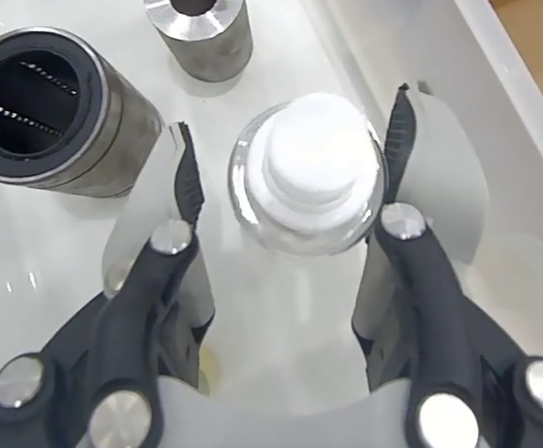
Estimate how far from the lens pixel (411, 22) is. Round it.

13 centimeters, roughly.

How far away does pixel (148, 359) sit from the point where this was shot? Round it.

7 centimeters.

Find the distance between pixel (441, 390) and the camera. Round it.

About 7 centimeters.

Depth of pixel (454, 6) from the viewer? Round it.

I'd estimate 10 centimeters.

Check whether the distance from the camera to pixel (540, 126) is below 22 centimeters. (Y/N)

Y

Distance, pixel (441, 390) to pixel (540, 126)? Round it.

7 centimeters

